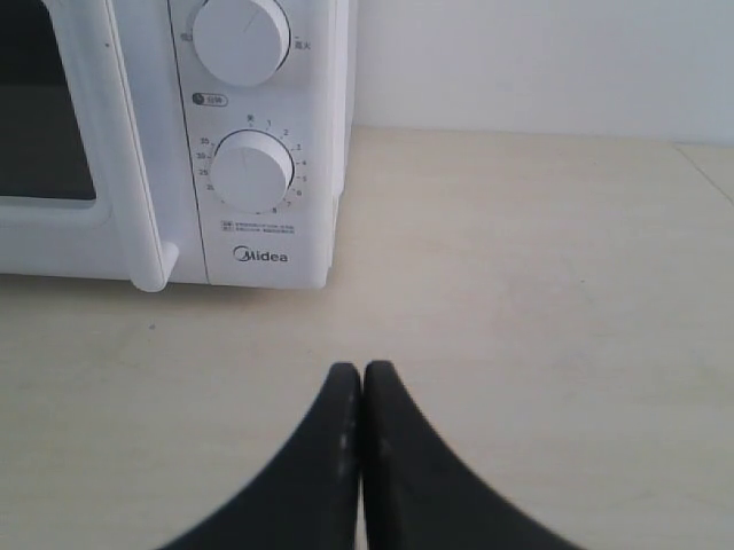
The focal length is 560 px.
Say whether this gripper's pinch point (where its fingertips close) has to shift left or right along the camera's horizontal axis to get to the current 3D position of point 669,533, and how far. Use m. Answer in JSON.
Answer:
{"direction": "right", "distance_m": 0.151}

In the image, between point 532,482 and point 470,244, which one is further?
point 470,244

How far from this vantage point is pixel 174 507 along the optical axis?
282mm

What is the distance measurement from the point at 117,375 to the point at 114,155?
137 millimetres

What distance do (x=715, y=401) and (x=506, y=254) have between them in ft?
0.590

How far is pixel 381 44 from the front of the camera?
62.6 cm

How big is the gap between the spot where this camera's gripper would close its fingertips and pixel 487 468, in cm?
21.6

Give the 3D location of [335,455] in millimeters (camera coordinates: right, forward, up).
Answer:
(-4, 81, -29)

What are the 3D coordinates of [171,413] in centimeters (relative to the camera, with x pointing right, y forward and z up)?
(-11.1, 32.7, -9.3)

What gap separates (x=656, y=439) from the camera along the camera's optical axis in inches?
12.92

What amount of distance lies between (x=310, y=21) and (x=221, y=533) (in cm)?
26.8

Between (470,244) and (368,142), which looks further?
(368,142)

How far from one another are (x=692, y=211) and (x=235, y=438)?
1.551 feet

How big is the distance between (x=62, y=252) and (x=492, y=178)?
15.79 inches

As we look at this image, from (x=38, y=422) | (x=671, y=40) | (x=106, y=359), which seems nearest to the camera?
(x=38, y=422)

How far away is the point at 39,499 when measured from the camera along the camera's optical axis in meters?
0.282

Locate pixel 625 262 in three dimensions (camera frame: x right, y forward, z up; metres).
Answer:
(0.216, 0.472, -0.009)

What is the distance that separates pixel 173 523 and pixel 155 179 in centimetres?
19.2

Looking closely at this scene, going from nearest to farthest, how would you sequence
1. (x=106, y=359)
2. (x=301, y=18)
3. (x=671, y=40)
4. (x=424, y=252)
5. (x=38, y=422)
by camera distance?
(x=301, y=18) → (x=38, y=422) → (x=106, y=359) → (x=424, y=252) → (x=671, y=40)

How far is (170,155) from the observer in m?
0.334

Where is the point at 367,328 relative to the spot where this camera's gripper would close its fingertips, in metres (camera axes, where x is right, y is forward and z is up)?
(0.002, 0.273, -0.021)

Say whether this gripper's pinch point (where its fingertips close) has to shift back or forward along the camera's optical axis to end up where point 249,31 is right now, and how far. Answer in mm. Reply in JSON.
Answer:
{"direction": "forward", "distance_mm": 154}

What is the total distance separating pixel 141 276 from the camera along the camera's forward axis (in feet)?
1.121

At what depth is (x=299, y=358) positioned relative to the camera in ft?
1.204

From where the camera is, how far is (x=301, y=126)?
1.040ft

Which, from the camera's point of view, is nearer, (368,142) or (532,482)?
(532,482)

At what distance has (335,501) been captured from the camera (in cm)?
6.9
